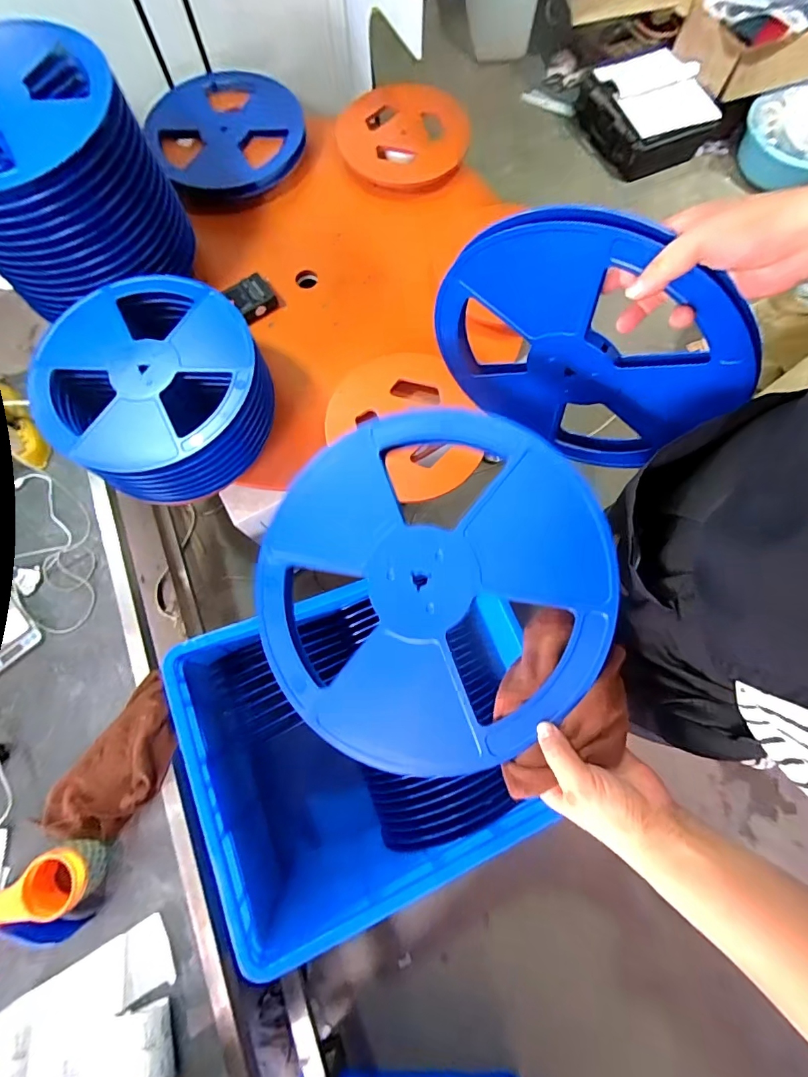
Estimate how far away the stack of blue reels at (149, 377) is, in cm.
72.5
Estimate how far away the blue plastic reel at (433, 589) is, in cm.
41.5
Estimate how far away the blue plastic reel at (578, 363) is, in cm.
47.6
